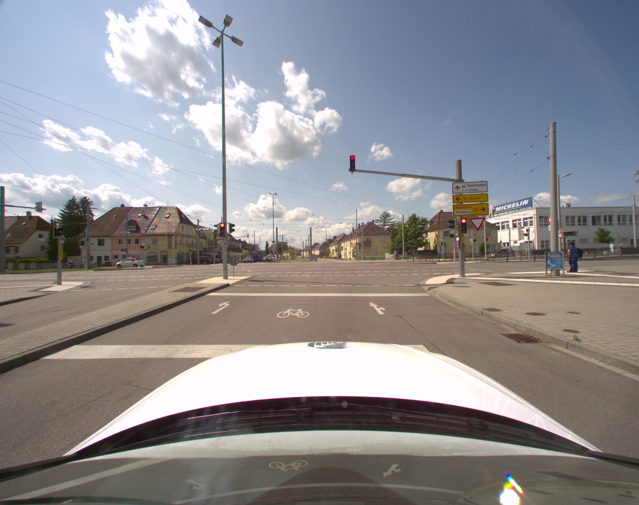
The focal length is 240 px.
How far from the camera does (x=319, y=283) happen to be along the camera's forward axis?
11.7 m

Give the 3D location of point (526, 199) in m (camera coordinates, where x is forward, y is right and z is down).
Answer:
(52.76, 44.70, -11.22)

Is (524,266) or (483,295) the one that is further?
(524,266)

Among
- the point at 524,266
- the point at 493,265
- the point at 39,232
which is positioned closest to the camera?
the point at 524,266

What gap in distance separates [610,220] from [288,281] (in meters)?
80.7

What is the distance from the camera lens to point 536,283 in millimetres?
9807

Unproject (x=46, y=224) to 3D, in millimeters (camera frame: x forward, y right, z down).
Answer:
(52632, -60965, -5829)

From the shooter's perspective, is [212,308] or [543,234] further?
[543,234]

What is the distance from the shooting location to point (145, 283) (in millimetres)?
13252

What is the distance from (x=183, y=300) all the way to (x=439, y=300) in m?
7.98

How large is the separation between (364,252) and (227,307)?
190 ft

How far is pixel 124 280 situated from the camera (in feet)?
49.4

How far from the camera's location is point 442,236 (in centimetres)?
4829

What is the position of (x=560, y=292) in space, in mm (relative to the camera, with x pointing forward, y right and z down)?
(7659, 7565, 1292)

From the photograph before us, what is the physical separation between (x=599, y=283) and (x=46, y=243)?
8196cm

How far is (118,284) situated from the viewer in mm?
13069

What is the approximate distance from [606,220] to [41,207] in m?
96.9

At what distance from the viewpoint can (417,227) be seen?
155 feet

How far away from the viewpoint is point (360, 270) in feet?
59.0

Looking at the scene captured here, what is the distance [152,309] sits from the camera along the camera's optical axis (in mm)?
6066

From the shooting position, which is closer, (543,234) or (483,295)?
(483,295)

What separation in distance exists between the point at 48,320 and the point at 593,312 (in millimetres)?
12460

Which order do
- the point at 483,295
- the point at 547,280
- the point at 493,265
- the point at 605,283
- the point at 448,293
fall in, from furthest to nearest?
1. the point at 493,265
2. the point at 547,280
3. the point at 605,283
4. the point at 448,293
5. the point at 483,295
